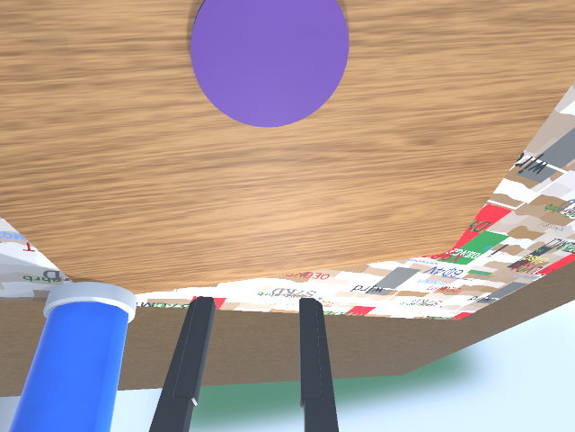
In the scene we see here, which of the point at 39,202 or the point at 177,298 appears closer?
the point at 39,202

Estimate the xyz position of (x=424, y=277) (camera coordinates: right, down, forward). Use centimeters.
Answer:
(19.7, 8.9, 46.6)

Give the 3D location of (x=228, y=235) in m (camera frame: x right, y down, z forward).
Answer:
(-0.058, 0.019, 0.317)

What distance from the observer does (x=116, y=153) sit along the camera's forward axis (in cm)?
22.5

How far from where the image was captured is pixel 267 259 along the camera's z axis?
1.190ft

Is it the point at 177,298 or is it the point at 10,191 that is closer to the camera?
the point at 10,191

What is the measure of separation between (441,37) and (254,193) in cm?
17.0

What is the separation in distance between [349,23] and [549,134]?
0.213 m

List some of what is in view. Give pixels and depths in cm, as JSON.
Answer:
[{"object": "coaster", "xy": [269, 57], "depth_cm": 18.5}]

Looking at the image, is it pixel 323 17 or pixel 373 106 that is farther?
pixel 373 106

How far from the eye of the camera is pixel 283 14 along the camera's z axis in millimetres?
169

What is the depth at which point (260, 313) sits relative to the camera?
2640mm

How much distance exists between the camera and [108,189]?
249 millimetres

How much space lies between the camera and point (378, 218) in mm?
332

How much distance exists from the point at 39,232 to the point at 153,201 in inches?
4.10

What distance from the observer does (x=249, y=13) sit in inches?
6.55

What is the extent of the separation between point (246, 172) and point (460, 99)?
166 millimetres

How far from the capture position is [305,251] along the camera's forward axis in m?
0.362
